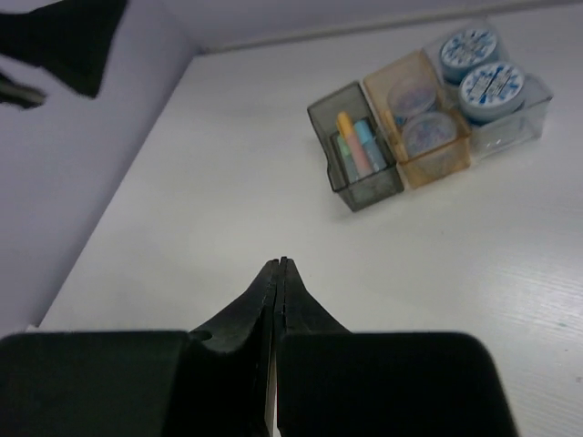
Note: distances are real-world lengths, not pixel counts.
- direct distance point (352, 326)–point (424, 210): 16.1cm.
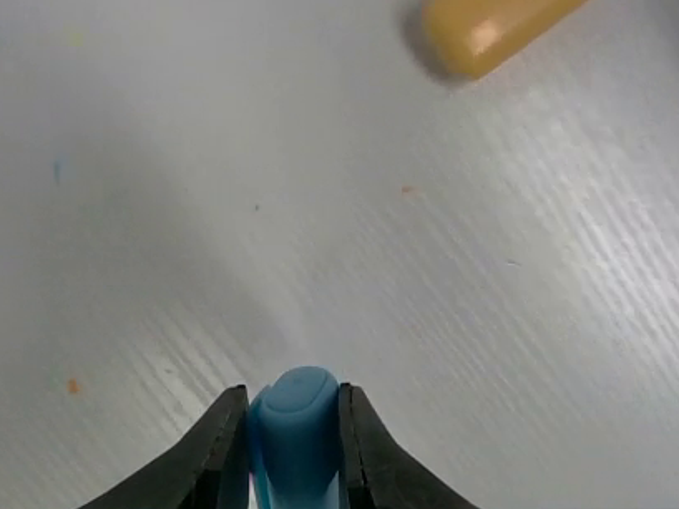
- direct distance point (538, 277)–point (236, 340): 9.2cm.
